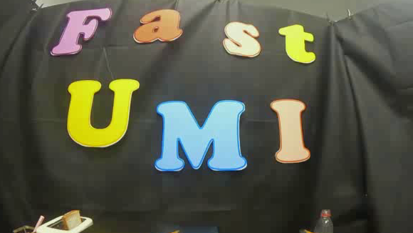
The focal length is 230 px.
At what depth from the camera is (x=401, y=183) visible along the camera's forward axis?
1.842ft

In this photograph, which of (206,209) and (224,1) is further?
(224,1)

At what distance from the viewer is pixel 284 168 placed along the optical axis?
87.5cm

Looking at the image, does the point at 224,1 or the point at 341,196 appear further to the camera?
the point at 224,1

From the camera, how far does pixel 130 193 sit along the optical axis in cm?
78.3

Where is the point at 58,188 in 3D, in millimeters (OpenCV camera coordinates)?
(-620, 299, 740)

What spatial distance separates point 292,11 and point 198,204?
1227 millimetres

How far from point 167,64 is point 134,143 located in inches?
15.25

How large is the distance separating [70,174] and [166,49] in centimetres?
70.8

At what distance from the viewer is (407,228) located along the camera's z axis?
46.3 cm

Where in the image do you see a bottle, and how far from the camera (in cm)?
[324, 224], 50.5 cm

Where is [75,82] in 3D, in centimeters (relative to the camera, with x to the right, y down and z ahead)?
(-57.6, -18.0, 86.8)

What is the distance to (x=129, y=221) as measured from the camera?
0.750 meters

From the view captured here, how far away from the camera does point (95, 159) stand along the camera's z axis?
80.0 centimetres

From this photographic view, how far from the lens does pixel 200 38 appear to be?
0.995 metres

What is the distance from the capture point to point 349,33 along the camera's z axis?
3.129ft

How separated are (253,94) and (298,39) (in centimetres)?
45.2
